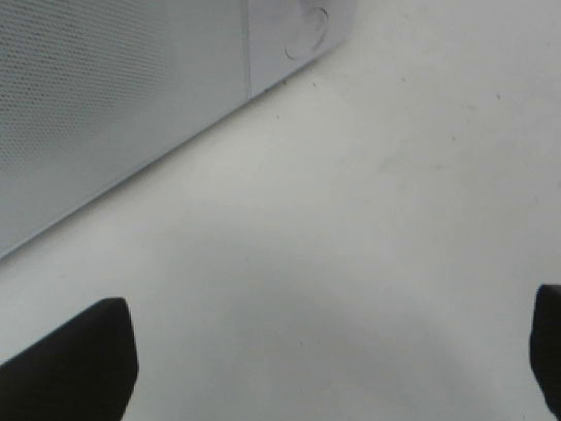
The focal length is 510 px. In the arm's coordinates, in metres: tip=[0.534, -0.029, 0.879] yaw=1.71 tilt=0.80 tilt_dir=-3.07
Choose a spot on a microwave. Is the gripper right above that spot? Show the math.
Microwave: at (125, 59)
Spot straight below the gripper: (300, 380)
Offset right in the image ≈ -0.087 m
Offset up in the image ≈ 0.129 m
Image right, in the arm's axes = (cos(yaw), sin(yaw)) = (cos(1.71), sin(1.71)) = (-0.139, 0.990)
Image up, in the arm's axes = (-sin(yaw), cos(yaw)) = (-0.990, -0.139)
Move = offset right × image right + offset up × image up = -0.087 × (-0.139, 0.990) + 0.129 × (-0.990, -0.139) = (-0.116, -0.104) m
Target = tip + move = (0.534, -0.029) + (-0.116, -0.104) = (0.418, -0.133) m
Length of the move = √((-0.116)² + (-0.104)²) = 0.156 m
Lined up (within 0.02 m)? 0.156 ≥ 0.02, so no
